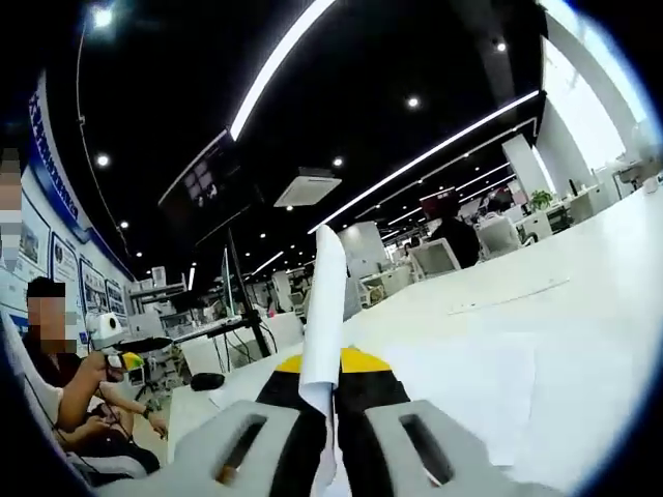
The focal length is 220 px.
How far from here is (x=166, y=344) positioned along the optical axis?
0.34 metres

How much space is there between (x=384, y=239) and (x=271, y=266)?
9.211 ft

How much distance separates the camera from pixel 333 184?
11.906 feet

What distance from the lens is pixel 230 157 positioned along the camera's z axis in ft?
2.36

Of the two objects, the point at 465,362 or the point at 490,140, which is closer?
the point at 465,362

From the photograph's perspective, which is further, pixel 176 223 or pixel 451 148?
pixel 451 148

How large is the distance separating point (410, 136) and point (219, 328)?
154.79 inches

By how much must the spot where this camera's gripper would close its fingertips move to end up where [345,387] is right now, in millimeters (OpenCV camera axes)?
(-6, -6, -60)

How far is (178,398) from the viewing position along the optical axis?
32.2 centimetres

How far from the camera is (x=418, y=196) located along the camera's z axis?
5.00 meters

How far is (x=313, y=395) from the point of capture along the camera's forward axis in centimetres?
6.0

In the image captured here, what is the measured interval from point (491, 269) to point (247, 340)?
1.85 meters

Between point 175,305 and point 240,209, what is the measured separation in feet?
14.84

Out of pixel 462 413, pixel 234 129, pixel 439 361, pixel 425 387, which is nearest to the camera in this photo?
pixel 462 413

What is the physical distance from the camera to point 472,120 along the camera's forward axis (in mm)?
2702

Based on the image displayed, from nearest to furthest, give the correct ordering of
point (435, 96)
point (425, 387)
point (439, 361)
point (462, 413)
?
point (462, 413) < point (425, 387) < point (439, 361) < point (435, 96)

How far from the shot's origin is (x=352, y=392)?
6.4 cm

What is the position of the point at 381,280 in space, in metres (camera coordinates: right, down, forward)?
(0.859, 0.499, 3.684)

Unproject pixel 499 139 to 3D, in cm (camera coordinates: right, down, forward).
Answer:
(404.7, -270.4, 355.8)

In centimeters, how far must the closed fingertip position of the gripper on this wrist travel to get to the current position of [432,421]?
8.5

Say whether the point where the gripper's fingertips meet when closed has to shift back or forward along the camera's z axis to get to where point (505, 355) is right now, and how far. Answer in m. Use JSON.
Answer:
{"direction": "forward", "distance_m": 0.048}

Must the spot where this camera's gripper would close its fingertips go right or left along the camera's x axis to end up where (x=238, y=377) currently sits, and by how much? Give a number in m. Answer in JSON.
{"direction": "left", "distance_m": 0.242}

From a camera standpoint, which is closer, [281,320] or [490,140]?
[281,320]

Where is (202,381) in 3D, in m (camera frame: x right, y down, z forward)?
(-0.309, 0.312, 0.384)

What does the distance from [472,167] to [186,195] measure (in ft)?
20.24

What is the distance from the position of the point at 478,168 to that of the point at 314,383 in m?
6.38

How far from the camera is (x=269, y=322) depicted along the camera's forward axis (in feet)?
6.38
